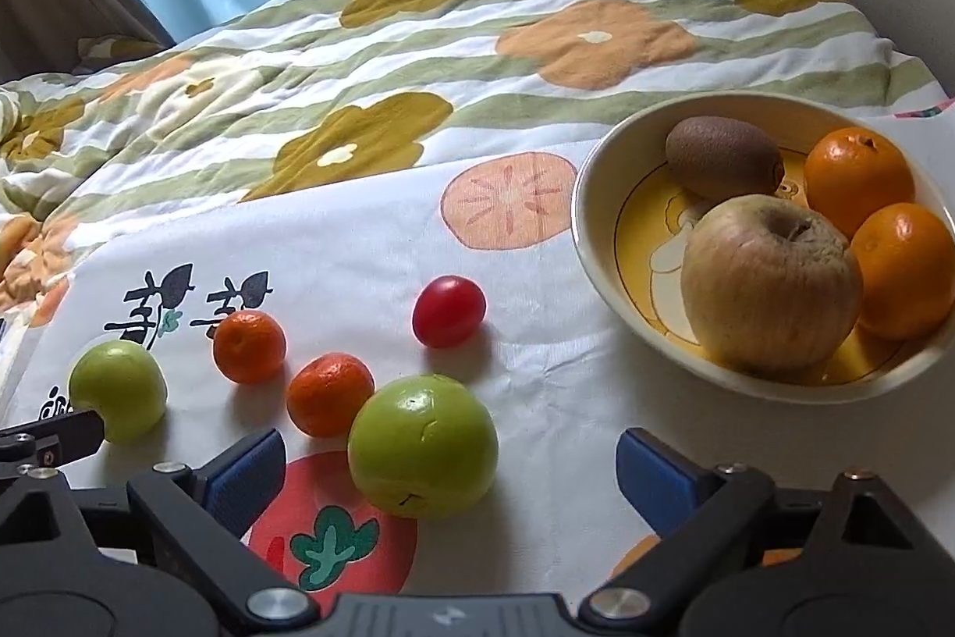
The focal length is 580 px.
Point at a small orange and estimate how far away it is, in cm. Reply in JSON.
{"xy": [328, 393], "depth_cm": 23.5}
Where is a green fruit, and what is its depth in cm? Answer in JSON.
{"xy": [423, 446], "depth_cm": 19.0}
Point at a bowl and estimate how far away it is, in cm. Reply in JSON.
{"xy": [631, 213], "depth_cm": 28.6}
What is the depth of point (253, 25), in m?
1.12
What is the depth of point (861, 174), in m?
0.21
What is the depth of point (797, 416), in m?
0.20
